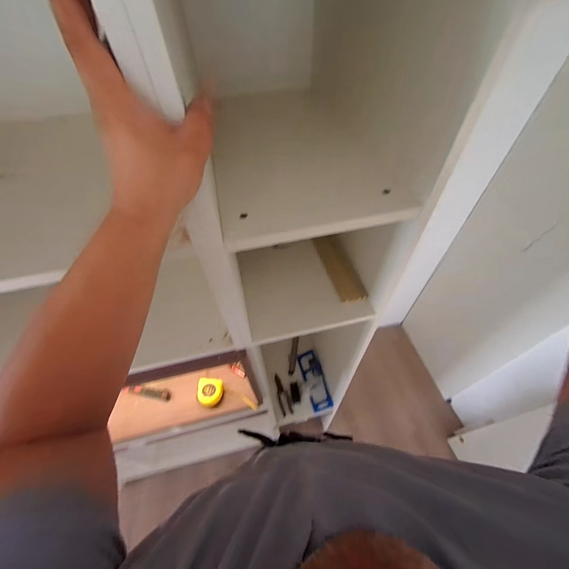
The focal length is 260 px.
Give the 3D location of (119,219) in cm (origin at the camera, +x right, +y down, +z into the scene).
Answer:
(-15.0, -5.9, 24.0)

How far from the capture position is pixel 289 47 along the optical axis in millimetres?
630

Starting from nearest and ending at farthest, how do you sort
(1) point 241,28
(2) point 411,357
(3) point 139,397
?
1. (1) point 241,28
2. (3) point 139,397
3. (2) point 411,357

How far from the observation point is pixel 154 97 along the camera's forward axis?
0.21 m

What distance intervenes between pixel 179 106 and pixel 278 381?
126.5cm

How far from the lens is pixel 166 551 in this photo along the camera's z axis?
214 millimetres

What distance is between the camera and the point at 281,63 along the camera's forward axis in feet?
2.12

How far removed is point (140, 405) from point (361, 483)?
0.83m

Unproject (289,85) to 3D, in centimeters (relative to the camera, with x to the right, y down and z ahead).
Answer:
(1.4, -50.6, 67.2)

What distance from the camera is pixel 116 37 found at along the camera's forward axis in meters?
0.18

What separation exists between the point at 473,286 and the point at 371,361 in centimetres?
85.2

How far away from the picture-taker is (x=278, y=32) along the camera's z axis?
613mm

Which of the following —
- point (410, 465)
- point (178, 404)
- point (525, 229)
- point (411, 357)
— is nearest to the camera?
point (410, 465)

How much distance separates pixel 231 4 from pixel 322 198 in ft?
1.52

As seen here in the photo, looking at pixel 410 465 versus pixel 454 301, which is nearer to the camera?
pixel 410 465

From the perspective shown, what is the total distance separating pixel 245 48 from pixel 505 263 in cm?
144.9

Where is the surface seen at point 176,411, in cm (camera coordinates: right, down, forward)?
(-38.2, 44.9, 93.4)

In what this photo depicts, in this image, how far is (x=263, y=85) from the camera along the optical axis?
0.66 meters

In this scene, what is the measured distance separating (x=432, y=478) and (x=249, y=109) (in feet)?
2.61

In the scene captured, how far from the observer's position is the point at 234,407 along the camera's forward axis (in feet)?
2.82

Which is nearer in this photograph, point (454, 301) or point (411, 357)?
point (454, 301)

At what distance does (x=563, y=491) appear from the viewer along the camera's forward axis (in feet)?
0.59

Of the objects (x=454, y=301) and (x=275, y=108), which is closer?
(x=275, y=108)
